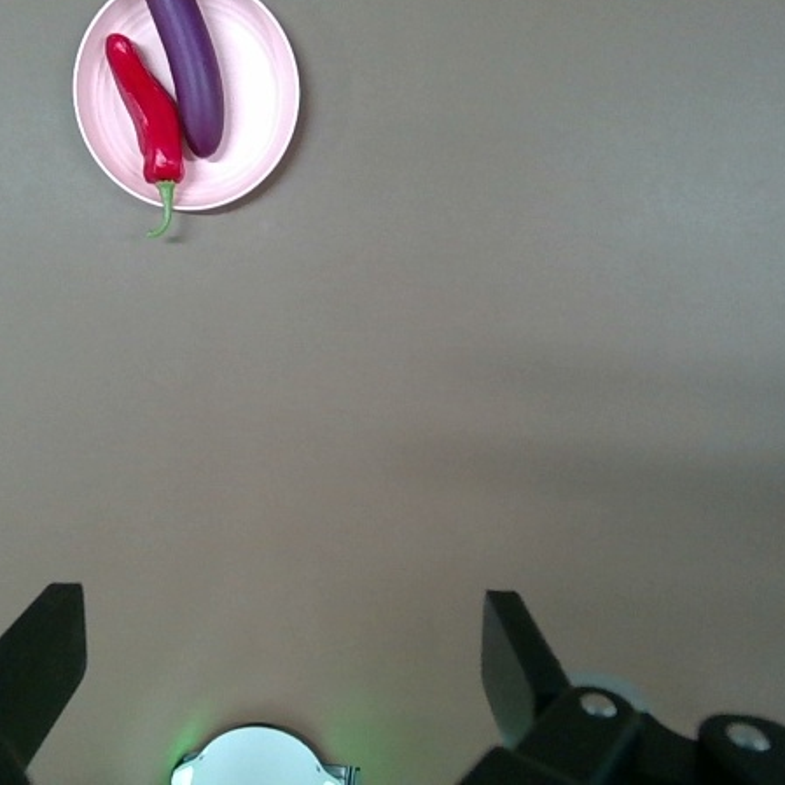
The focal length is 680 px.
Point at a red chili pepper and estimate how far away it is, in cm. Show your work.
Pixel: (152, 111)
Endpoints: (131, 42), (172, 210)
Apparent size = √((172 - 131)² + (210 - 42)²) = 173 px
True size ≈ 14.4 cm
Distance = focal length · true size / apparent size = 680 · 14.4 / 173 = 56.6 cm
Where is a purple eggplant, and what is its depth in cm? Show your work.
Pixel: (200, 90)
Endpoints: (165, 51), (208, 37)
Apparent size = √((208 - 165)² + (51 - 37)²) = 45 px
True size ≈ 3.7 cm
Distance = focal length · true size / apparent size = 680 · 3.7 / 45 = 55.9 cm
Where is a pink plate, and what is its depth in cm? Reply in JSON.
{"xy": [249, 41], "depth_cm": 58.7}
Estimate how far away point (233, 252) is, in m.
0.633
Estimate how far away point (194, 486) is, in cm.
67.6
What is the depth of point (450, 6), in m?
0.586
